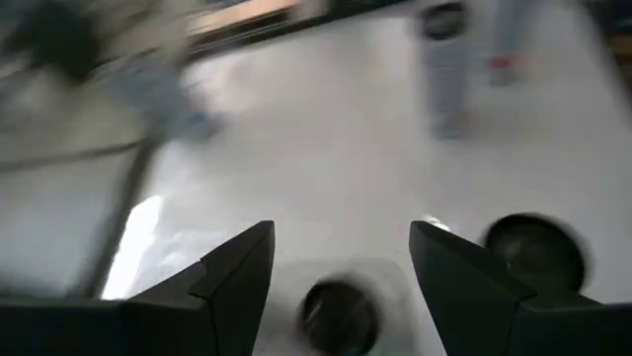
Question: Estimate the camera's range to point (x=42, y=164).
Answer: 2.694 m

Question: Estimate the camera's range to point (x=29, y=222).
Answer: 2.328 m

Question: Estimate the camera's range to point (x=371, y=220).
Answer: 0.401 m

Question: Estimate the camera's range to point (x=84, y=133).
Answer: 2.715 m

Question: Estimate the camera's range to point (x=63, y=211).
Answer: 2.254 m

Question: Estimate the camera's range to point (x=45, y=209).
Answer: 2.343 m

